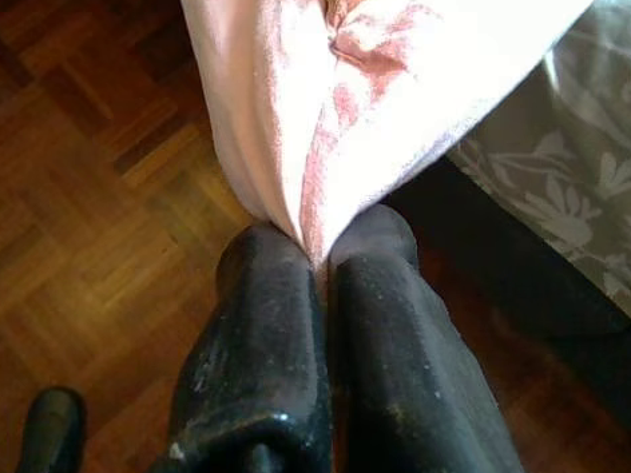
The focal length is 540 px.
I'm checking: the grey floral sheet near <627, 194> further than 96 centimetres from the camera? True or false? False.
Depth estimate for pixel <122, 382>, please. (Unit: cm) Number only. 68.5
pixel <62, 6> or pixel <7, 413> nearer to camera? pixel <7, 413>
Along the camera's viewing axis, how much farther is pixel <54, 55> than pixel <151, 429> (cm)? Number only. 15.7
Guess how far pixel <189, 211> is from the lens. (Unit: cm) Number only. 74.5
